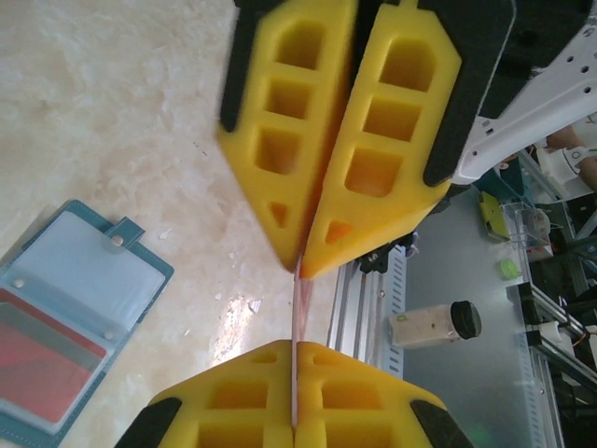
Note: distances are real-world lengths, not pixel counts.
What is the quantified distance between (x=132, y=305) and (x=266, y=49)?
268mm

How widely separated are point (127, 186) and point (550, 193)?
1.443 meters

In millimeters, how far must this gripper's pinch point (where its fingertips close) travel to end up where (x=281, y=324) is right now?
302

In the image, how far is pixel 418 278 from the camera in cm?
58.1

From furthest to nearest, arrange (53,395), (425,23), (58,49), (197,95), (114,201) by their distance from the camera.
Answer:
(197,95) → (58,49) → (114,201) → (53,395) → (425,23)

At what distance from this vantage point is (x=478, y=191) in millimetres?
876

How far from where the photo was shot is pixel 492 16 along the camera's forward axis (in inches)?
2.78

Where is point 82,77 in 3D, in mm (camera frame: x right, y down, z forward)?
(-206, -147, 356)

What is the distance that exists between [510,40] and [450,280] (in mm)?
595

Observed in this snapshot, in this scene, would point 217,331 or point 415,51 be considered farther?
point 217,331

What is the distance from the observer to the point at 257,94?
0.083 metres

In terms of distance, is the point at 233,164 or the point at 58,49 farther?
the point at 58,49

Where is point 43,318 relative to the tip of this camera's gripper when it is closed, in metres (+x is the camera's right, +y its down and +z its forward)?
(-0.176, 0.030, 0.161)

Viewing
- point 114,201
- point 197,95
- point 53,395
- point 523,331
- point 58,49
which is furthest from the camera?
point 523,331

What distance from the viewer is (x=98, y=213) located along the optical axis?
12.47 inches

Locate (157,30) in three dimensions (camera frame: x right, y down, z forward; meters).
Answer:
(-0.163, -0.237, 0.438)

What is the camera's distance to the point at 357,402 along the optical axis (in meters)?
0.072

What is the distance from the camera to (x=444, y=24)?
0.073 metres

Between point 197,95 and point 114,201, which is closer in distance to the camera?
point 114,201

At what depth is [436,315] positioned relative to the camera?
17.12 inches

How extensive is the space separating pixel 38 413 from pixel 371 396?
0.261 m

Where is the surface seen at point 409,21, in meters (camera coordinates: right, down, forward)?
(0.024, -0.042, 0.075)

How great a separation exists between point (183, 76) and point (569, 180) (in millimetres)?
1433

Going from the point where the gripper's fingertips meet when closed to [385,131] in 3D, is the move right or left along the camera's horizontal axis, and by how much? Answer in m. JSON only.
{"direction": "right", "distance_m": 0.021}

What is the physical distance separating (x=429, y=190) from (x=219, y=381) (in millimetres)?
57

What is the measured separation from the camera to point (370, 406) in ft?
0.229

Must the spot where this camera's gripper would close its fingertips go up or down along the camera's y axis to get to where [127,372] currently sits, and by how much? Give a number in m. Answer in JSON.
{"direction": "down", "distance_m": 0.080}
